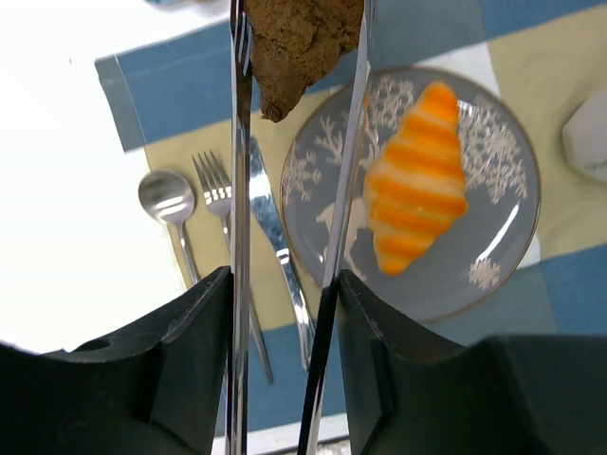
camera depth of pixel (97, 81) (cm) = 33.8
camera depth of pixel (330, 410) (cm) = 35.2
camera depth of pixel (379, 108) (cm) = 31.2
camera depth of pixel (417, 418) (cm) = 5.6
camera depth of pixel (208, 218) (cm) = 34.2
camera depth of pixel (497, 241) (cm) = 31.4
